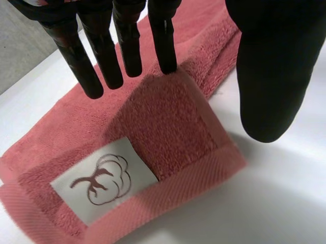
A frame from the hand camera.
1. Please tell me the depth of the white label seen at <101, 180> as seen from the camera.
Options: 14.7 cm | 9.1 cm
14.7 cm
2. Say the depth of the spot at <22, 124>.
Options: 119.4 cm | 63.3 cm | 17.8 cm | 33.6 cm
33.6 cm
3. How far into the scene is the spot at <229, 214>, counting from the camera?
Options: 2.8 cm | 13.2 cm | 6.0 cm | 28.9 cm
13.2 cm
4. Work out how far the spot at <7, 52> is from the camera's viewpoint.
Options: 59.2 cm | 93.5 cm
59.2 cm
